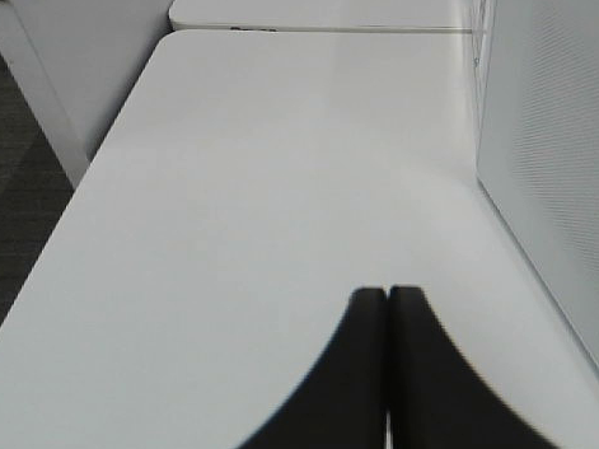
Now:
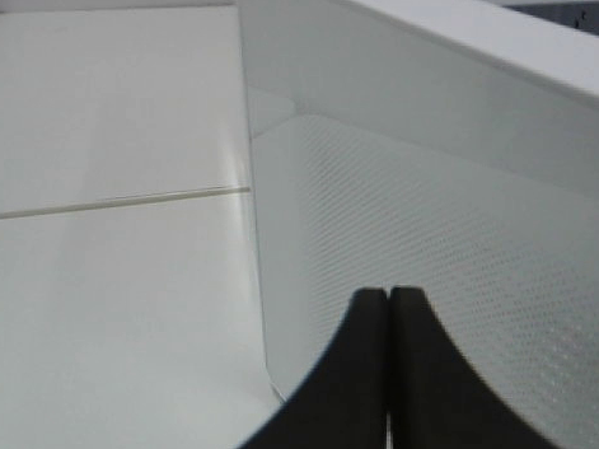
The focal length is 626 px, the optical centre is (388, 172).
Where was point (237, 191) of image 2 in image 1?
[460, 32]
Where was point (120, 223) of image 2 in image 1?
[373, 46]
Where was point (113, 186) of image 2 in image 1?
[367, 15]
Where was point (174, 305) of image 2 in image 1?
[412, 113]
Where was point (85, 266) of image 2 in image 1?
[350, 75]
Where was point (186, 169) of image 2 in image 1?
[421, 8]
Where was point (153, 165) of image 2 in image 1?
[396, 2]
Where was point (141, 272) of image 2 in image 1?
[389, 86]
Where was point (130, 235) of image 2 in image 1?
[380, 57]
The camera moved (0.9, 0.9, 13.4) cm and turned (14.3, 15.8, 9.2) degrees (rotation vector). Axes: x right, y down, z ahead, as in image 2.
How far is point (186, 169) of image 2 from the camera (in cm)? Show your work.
Match in image 1: (421, 8)
Lens distortion: small
With the camera's turn undone = (421, 8) rotated by (-14.3, -15.8, -9.2) degrees = (233, 177)
Shift in x = 233 - 186 = 47 px
Pixels from centre = 233 - 388 = -155 px
Depth = (focal length * move right - pixels from centre * move ahead) / shift = (626 * 0.9 - (-155) * 13.4) / 47 = (563.4 - (-2077)) / 47 = 2640.4 / 47 = 56.2 cm
